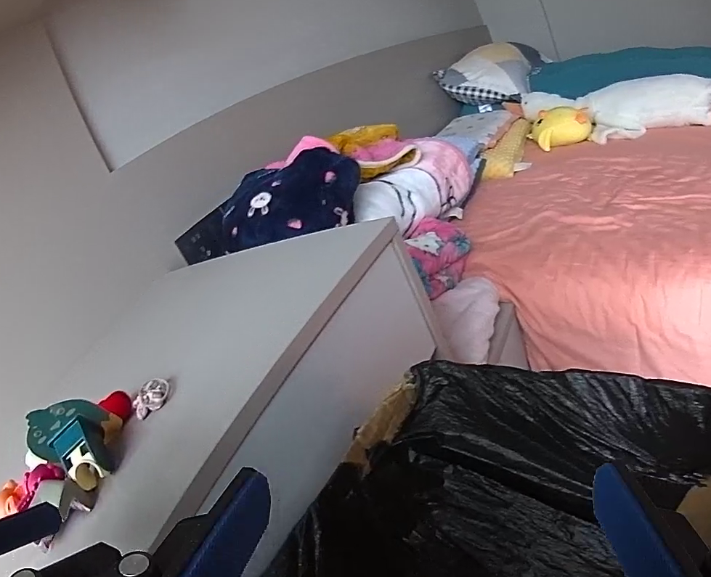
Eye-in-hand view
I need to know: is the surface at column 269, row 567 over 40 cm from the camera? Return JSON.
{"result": false}
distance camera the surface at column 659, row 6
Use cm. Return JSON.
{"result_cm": 180}
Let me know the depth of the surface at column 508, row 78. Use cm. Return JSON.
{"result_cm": 163}
